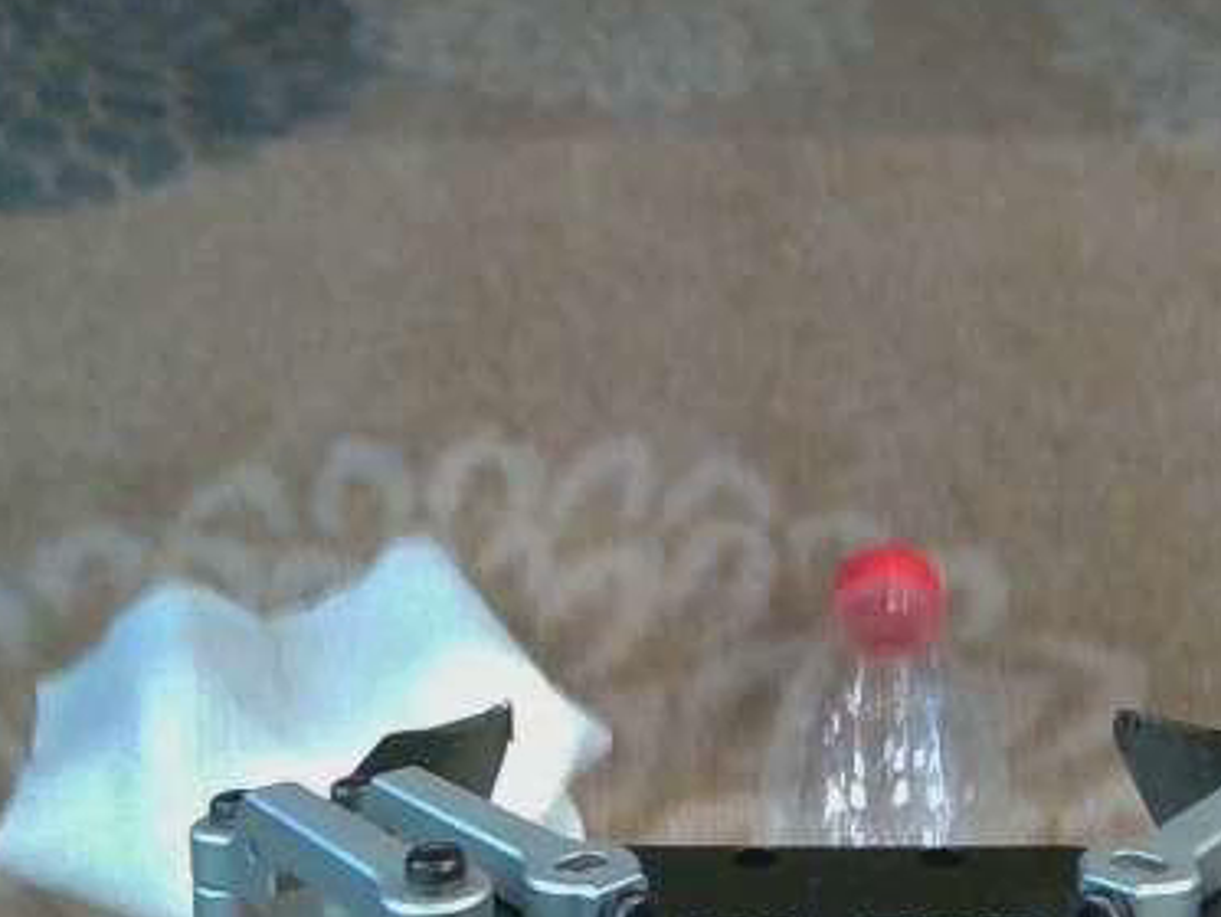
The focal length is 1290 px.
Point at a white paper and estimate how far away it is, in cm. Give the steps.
Position in the image: (263, 702)
Opposite edges: (4, 809), (527, 660)
Apparent size = sqrt((527 - 4)^2 + (809 - 660)^2) = 544 px
Physical size ≈ 14.2 cm
Distance = focal length * physical size / apparent size = 1290 * 14.2 / 544 = 33.7 cm
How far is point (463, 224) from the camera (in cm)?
59.6
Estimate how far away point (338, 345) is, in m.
0.516
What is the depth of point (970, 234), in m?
0.605
